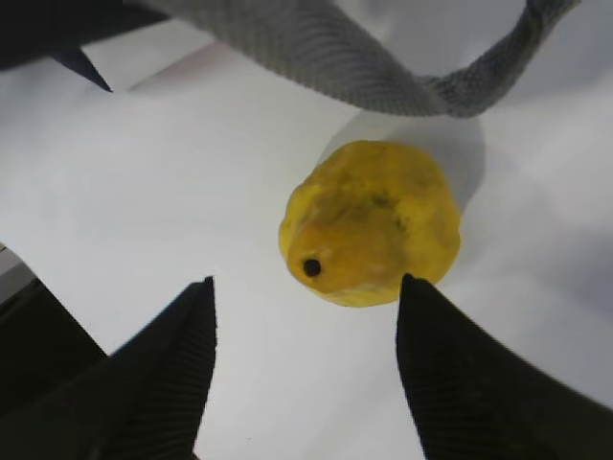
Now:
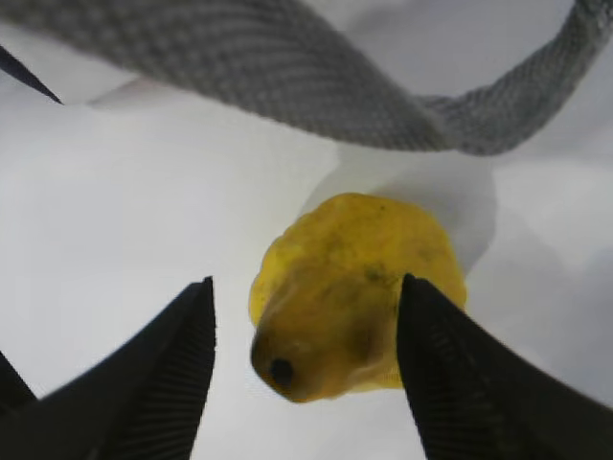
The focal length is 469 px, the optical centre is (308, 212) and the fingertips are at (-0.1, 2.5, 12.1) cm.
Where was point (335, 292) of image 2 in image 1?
[349, 212]
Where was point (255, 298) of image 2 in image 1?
[283, 234]
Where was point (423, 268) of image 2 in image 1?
[421, 194]
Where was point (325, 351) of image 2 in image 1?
[345, 251]
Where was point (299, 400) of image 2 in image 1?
[324, 290]
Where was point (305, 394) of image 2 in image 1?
[332, 283]
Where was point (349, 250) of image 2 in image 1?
[358, 182]
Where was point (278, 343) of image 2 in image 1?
[307, 248]
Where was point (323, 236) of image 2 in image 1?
[336, 174]
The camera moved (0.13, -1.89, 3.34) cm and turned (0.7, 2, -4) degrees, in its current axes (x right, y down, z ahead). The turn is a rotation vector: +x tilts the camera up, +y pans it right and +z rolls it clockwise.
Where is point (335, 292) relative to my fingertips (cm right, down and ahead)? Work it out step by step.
In image 1: (349, 212)
Lens distortion: small
Corrected for the turn = (349, 212) rotated by (-0.7, -2, 4) degrees = (332, 220)
Disparity in y = 220 − 292 = -72 px
Pixels from centre = 220 − 212 = 8 px
Depth = (focal length × move down − pixels from centre × move ahead) ÷ disparity = (469 × (-1.89) − 8 × 3.34) ÷ (-72) = (-886.41 − 26.72) ÷ (-72) = -913.13 ÷ (-72) = 12.7 cm
Right of the camera = (x − centre x) × depth ÷ focal length = (335 − 308) × 12.7 ÷ 469 = 0.7 cm
Down from the camera = (y − centre y) × depth ÷ focal length = (292 − 212) × 12.7 ÷ 469 = 2.2 cm
From the fingertips = (right, down, depth) − fingertips = (0.7, 2.2, 12.7) − (-0.1, 2.5, 12.1) = (0.8, -0.3, 0.6) cm
Between the fingers? maybe
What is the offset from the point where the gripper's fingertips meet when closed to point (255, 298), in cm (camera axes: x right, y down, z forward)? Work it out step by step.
In image 1: (283, 234)
Lens distortion: small
Corrected for the turn = (283, 234) rotated by (-0.7, -2, 4) degrees = (265, 237)
Disparity in y = 237 − 298 = -61 px
Pixels from centre = 237 − 212 = 25 px
Depth = (focal length × move down − pixels from centre × move ahead) ÷ disparity = (469 × (-1.89) − 25 × 3.34) ÷ (-61) = (-886.41 − 83.5) ÷ (-61) = -969.91 ÷ (-61) = 15.9 cm
Right of the camera = (x − centre x) × depth ÷ focal length = (255 − 308) × 15.9 ÷ 469 = -1.8 cm
Down from the camera = (y − centre y) × depth ÷ focal length = (298 − 212) × 15.9 ÷ 469 = 2.9 cm
From the fingertips = (right, down, depth) − fingertips = (-1.8, 2.9, 15.9) − (-0.1, 2.5, 12.1) = (-1.7, 0.4, 3.8) cm
Between the fingers? no
